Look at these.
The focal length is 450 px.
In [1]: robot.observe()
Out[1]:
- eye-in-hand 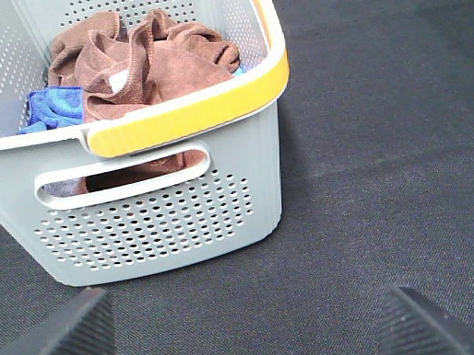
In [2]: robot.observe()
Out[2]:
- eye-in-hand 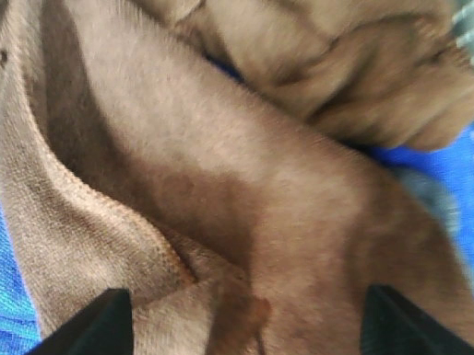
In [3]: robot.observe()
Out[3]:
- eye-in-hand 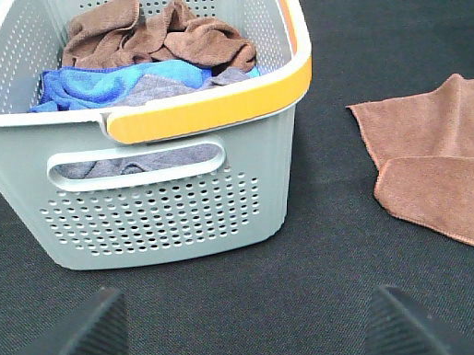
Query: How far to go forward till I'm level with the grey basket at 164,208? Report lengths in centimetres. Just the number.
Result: 23.4
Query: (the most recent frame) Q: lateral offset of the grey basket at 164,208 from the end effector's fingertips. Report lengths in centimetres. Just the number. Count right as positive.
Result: -6.1
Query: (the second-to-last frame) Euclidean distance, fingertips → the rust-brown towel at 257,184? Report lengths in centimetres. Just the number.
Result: 6.5
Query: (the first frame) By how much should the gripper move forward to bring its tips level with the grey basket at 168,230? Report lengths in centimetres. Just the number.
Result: 24.3
